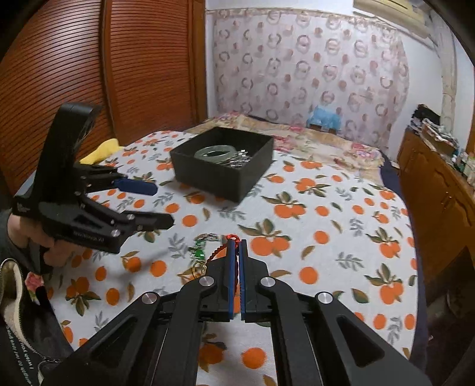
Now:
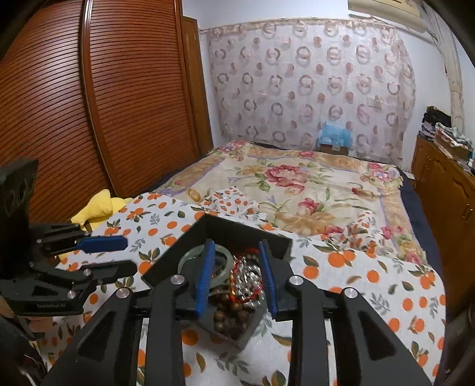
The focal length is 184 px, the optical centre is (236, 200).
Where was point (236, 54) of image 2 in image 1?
[239, 35]
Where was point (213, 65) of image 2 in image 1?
[216, 43]
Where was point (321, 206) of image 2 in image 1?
hidden
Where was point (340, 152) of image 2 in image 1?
[328, 133]
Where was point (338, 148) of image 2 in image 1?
[327, 130]
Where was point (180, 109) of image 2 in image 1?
[183, 78]
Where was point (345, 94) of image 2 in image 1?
[338, 82]
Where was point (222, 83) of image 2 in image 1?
[223, 61]
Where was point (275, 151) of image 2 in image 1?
[266, 124]
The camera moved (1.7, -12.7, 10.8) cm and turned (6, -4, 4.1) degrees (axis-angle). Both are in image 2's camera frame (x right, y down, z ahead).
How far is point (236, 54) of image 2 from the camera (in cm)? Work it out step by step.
Same point in image 1: (239, 35)
Lens distortion: too large to triangulate
Depth by eye ≈ 156.5 cm
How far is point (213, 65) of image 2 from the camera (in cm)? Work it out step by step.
Same point in image 1: (216, 43)
Lens distortion: too large to triangulate
Depth by eye ≈ 174.0 cm
